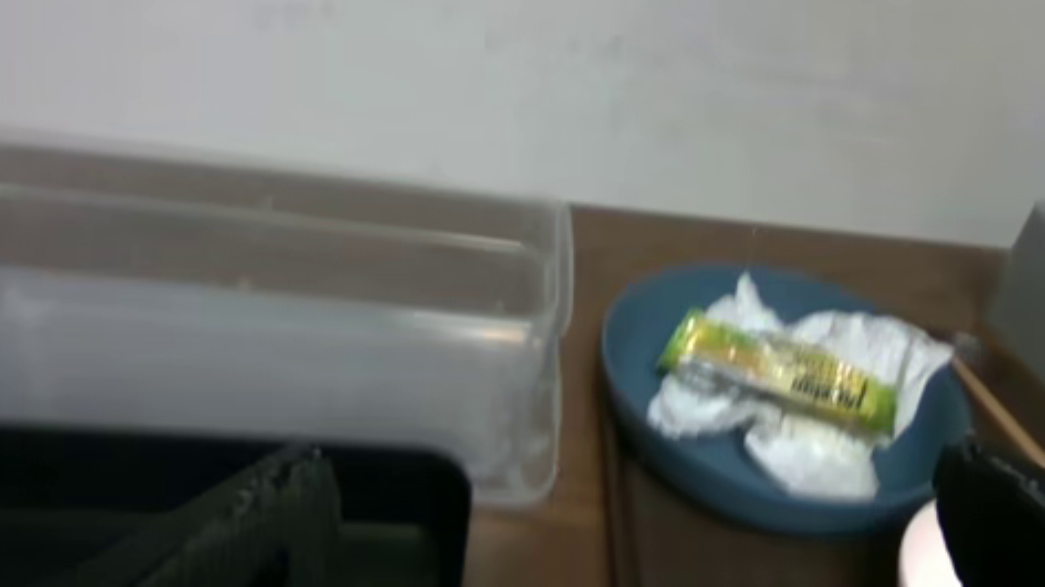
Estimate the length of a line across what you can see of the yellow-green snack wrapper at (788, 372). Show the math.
True span ~ 13.0 cm
Endpoints: (674, 337), (894, 406)
Apparent span = sqrt((894 - 674)**2 + (406 - 337)**2) = 231 px
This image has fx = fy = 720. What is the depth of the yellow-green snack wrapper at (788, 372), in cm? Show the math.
Distance from the camera = focal length * true span / apparent span = 720 * 13.0 / 231 = 40.5 cm
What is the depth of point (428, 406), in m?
0.38
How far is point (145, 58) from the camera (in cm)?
54.3
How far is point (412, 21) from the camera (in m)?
0.55
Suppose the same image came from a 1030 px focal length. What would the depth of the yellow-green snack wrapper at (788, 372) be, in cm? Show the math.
Distance from the camera = focal length * true span / apparent span = 1030 * 13.0 / 231 = 58.0 cm
